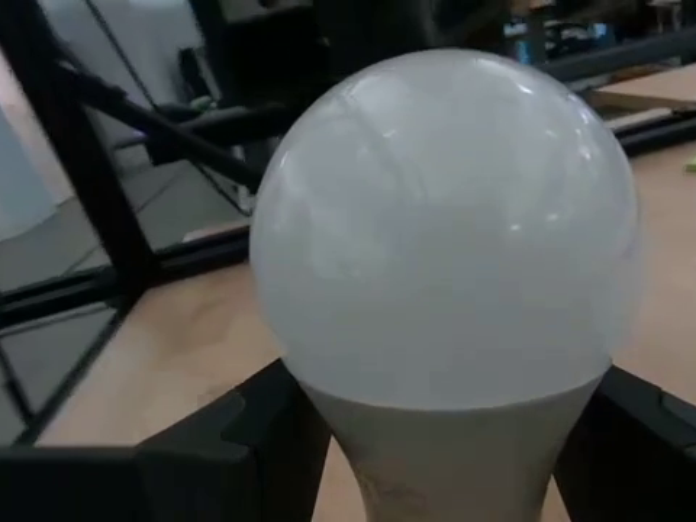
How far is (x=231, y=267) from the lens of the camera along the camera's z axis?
54.4 cm

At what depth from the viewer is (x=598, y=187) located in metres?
0.059

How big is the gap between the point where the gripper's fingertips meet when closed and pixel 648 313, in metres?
0.233

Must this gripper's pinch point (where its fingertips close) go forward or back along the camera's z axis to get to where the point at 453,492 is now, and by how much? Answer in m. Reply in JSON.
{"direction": "back", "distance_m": 0.042}

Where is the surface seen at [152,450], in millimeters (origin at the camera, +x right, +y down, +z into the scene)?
(-16, 15, 39)

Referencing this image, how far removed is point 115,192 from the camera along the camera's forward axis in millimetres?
507

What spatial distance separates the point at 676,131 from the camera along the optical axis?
0.520 metres

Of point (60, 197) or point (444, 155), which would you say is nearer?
point (444, 155)

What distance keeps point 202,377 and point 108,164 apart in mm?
268

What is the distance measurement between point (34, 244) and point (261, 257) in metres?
5.413

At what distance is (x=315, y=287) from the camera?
0.061m

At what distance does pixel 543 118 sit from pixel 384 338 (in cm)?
3.5

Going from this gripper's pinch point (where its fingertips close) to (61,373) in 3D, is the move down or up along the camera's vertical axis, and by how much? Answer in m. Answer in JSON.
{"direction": "down", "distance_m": 0.078}

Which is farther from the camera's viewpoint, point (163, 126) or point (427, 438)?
point (163, 126)

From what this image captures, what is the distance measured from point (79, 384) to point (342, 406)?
0.405 m

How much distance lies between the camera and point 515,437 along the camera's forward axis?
0.060m

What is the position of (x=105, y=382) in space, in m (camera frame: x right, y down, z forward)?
(-0.191, 0.096, 0.386)

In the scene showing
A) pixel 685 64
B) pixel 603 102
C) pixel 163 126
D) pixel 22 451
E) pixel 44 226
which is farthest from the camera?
pixel 44 226

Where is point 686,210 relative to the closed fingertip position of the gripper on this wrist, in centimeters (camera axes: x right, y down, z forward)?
(26.7, -6.2, 26.6)

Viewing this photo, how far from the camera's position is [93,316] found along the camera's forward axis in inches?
20.78

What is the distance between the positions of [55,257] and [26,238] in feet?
4.893

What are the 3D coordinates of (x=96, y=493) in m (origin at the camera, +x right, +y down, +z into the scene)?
(-0.019, 0.018, 0.038)

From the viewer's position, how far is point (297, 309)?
63 mm

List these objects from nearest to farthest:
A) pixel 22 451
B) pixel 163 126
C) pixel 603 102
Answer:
pixel 22 451
pixel 163 126
pixel 603 102

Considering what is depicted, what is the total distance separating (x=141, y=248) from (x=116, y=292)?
0.058m

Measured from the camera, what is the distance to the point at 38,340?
51.2 centimetres

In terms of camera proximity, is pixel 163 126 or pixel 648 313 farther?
pixel 163 126
